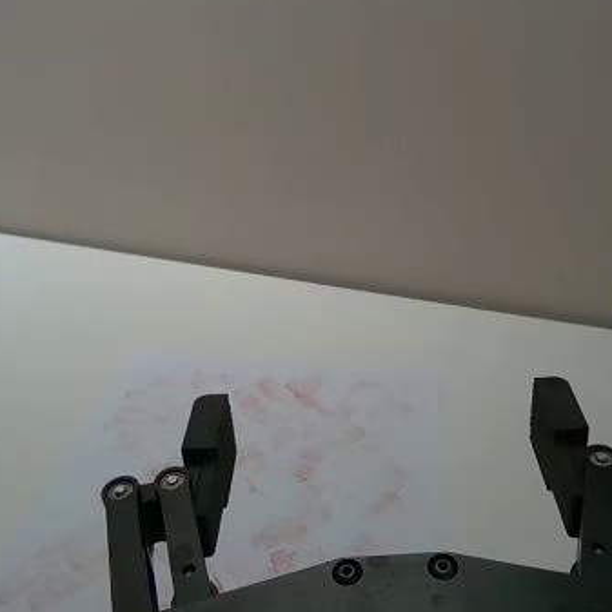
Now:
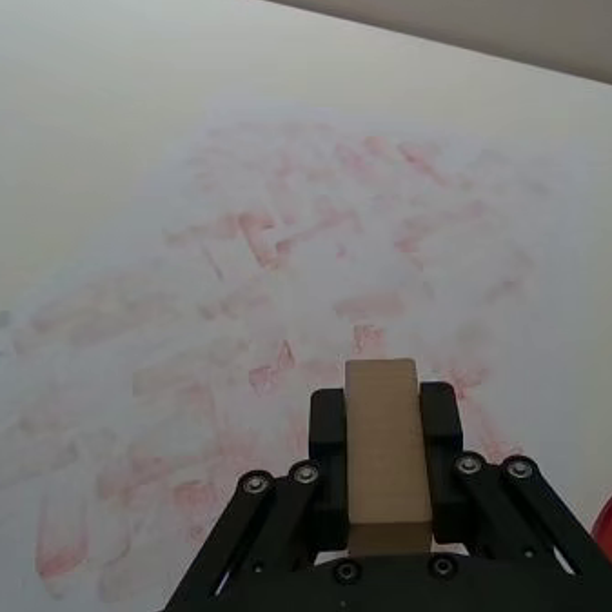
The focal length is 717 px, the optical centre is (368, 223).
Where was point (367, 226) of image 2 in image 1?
[270, 462]
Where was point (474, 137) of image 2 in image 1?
[347, 368]
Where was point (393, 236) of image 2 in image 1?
[292, 468]
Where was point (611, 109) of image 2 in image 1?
[452, 328]
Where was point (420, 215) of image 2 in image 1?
[311, 445]
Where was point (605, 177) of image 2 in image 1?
[454, 389]
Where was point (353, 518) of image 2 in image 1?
out of view
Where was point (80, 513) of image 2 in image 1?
out of view
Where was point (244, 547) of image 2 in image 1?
on the gripper
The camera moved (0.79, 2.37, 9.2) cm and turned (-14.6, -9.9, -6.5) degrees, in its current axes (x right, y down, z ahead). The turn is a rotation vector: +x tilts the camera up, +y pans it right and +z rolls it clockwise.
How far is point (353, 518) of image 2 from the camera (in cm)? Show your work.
Match in image 1: out of view, so can't triangulate
Depth by eye ≈ 14.1 cm
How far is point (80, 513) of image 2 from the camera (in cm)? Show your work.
Match in image 1: out of view, so can't triangulate
Depth by eye ≈ 20.2 cm
